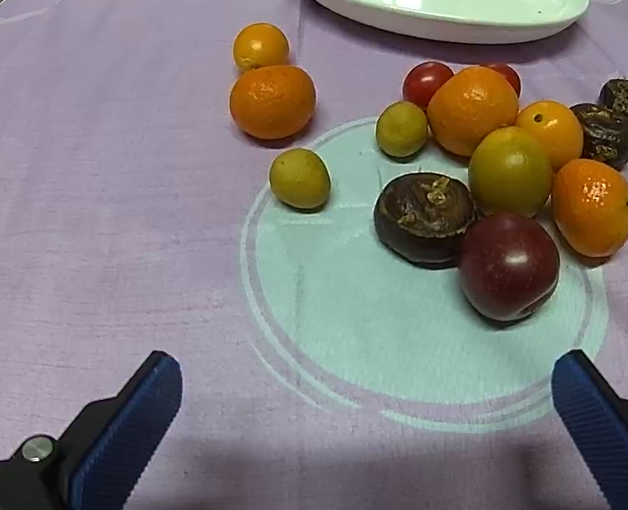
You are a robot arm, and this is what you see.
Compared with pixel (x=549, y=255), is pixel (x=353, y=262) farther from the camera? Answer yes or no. Yes.
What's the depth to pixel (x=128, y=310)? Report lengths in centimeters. Roughly 17.6 centimetres.
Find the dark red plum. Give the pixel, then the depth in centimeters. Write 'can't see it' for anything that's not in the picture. (x=507, y=265), 14.3 centimetres
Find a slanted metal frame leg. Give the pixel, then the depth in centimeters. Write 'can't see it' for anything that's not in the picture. can't see it
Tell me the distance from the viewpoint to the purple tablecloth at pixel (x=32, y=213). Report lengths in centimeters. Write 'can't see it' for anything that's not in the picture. Roughly 21.0 centimetres.
